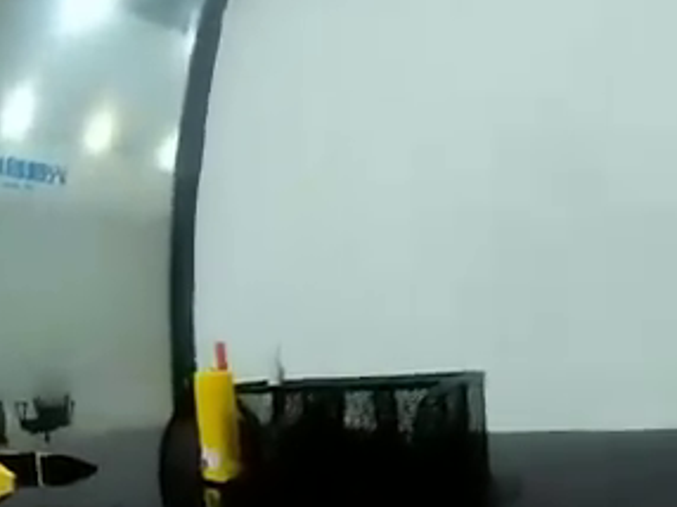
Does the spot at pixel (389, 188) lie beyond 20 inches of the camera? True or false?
True.

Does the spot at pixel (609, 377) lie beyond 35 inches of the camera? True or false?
False.

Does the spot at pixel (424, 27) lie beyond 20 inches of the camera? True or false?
True.

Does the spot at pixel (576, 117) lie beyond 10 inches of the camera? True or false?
True.

